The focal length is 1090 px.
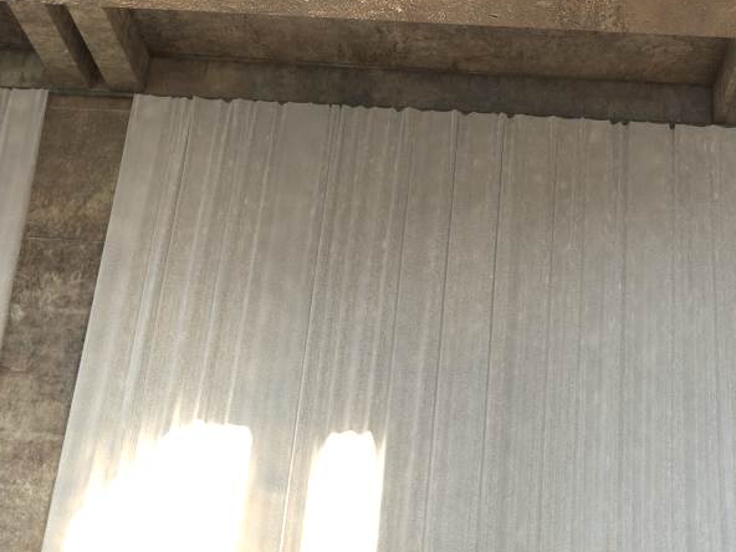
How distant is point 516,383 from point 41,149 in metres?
6.68

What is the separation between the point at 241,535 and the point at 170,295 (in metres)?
3.02

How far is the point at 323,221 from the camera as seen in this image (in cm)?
1326

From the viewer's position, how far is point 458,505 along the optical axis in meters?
11.7

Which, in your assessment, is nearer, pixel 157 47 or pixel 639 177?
pixel 639 177

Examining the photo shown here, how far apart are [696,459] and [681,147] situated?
13.0ft

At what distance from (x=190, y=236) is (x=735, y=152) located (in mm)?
6658

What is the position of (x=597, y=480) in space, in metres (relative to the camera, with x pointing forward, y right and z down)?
(11.69, 2.51, 2.23)

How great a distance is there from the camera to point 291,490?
38.9 ft

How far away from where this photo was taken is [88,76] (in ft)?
47.7

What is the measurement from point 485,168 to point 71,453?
19.3 ft

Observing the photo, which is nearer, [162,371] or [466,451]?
[466,451]

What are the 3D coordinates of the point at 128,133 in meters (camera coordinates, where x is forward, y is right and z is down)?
(14.06, -2.93, -1.72)

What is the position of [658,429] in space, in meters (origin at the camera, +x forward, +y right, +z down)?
(11.84, 3.22, 1.69)

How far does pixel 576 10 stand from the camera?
4538mm

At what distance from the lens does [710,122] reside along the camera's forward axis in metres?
13.7

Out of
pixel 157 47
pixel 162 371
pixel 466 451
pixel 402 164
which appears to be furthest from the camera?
pixel 157 47

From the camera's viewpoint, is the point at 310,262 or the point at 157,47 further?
the point at 157,47

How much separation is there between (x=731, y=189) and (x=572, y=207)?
1935mm

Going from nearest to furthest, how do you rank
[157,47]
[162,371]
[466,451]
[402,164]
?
[466,451], [162,371], [402,164], [157,47]

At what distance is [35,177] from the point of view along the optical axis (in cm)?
1410

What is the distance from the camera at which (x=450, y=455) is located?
11.9m

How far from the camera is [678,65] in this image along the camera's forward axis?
13.6 metres
